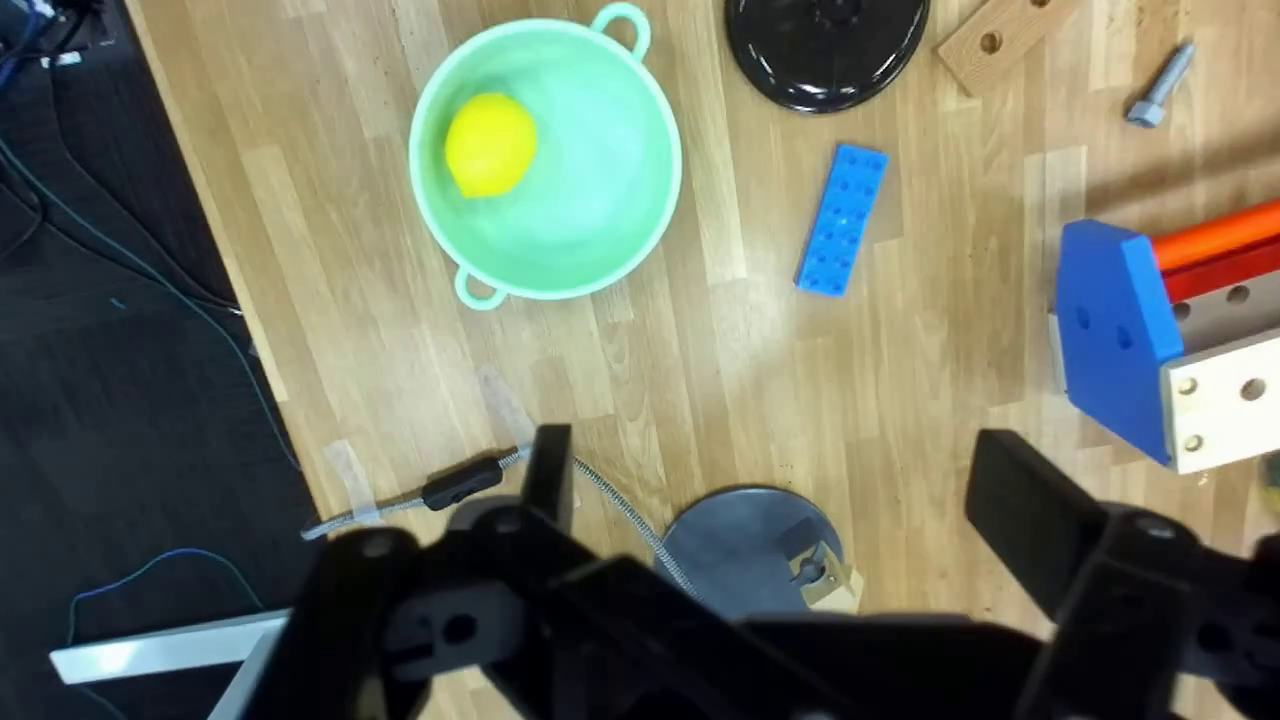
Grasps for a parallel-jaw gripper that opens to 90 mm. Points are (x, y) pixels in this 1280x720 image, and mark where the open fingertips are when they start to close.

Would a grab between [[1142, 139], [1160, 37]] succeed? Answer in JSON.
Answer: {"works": false, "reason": "slips"}

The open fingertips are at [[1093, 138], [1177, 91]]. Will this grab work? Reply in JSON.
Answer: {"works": false, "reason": "slips"}

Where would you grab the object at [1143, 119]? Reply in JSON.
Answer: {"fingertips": [[1138, 72], [1180, 94]]}

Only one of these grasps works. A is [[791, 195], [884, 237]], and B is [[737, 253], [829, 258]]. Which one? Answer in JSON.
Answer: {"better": "A", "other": "finger_hits_object"}

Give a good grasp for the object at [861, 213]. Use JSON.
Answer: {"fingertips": [[798, 212], [875, 229]]}

